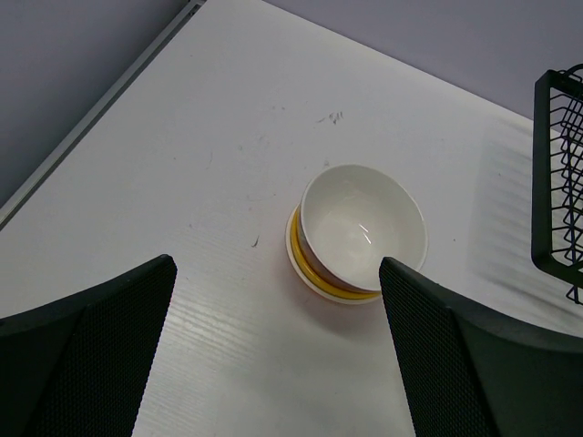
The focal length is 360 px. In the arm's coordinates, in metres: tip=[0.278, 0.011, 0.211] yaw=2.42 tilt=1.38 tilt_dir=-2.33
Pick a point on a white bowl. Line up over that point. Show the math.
White bowl: pixel (361, 218)
Going straight down, the gripper lands at: (234, 343)
Offset right in the image ≈ 0.106 m
Offset up in the image ≈ 0.111 m
Image right, in the arm's axes = (cos(yaw), sin(yaw)) = (cos(2.42), sin(2.42)) = (-0.751, 0.661)
Image up, in the arm's axes = (-sin(yaw), cos(yaw)) = (-0.661, -0.751)
Move = offset right × image right + offset up × image up = 0.106 × (-0.751, 0.661) + 0.111 × (-0.661, -0.751) = (-0.153, -0.013) m
New position = tip + move = (0.278, 0.011) + (-0.153, -0.013) = (0.125, -0.002) m
Length of the move = √((-0.153)² + (-0.013)²) = 0.154 m
Lined up before the move (within 0.02 m)? 0.154 ≥ 0.02, so no
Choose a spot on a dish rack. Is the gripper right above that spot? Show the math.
Dish rack: pixel (547, 190)
Going straight down, the gripper lands at: (234, 343)
Offset right in the image ≈ 0.257 m
Offset up in the image ≈ 0.122 m
Image right, in the arm's axes = (cos(yaw), sin(yaw)) = (cos(2.42), sin(2.42)) = (-0.751, 0.661)
Image up, in the arm's axes = (-sin(yaw), cos(yaw)) = (-0.661, -0.751)
Move = offset right × image right + offset up × image up = 0.257 × (-0.751, 0.661) + 0.122 × (-0.661, -0.751) = (-0.274, 0.078) m
New position = tip + move = (0.278, 0.011) + (-0.274, 0.078) = (0.004, 0.089) m
Length of the move = √((-0.274)² + 0.078²) = 0.285 m
Lined up (within 0.02 m)? 0.285 ≥ 0.02, so no
